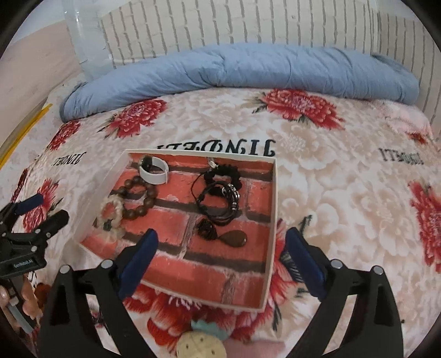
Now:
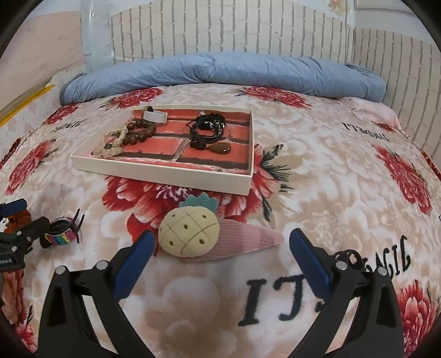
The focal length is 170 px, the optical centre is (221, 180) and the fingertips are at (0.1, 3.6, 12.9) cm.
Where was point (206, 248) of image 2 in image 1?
out of view
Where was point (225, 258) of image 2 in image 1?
out of view
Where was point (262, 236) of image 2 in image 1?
[266, 350]
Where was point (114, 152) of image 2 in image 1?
[116, 236]
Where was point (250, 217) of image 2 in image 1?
[259, 328]
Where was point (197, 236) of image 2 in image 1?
out of view
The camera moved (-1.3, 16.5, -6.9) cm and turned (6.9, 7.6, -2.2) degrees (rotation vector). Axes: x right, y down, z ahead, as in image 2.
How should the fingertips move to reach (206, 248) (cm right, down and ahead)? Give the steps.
In image 1: out of view, so can't triangulate
Depth ~ 13.8 cm
Right of the camera ~ -1.3 cm
Down from the camera ~ 5.8 cm
From the fingertips = (right, down, depth) - fingertips = (-1.3, 5.8, 13.8) - (0.1, 3.6, 12.9) = (-1.4, 2.2, 0.9) cm
Between the fingers? no
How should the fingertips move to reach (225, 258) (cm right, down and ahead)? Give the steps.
In image 1: out of view, so can't triangulate
Depth ~ 16.2 cm
Right of the camera ~ 0.5 cm
Down from the camera ~ 8.0 cm
From the fingertips = (right, down, depth) - fingertips = (0.5, 8.0, 16.2) - (0.1, 3.6, 12.9) = (0.4, 4.4, 3.3) cm
Between the fingers? no
